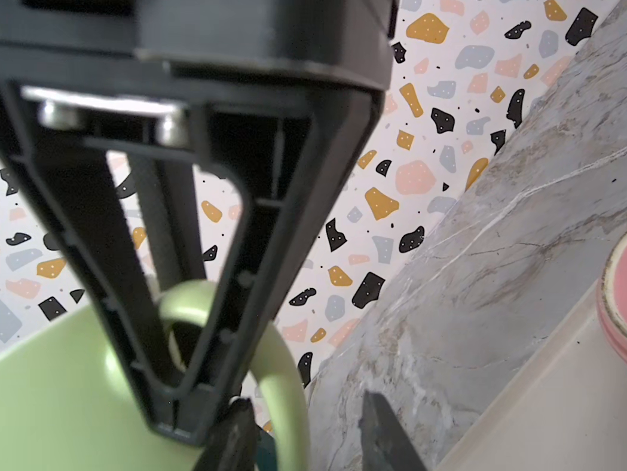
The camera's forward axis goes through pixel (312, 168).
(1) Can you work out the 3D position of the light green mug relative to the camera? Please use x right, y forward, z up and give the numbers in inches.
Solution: (-2.2, 3.3, -2.0)
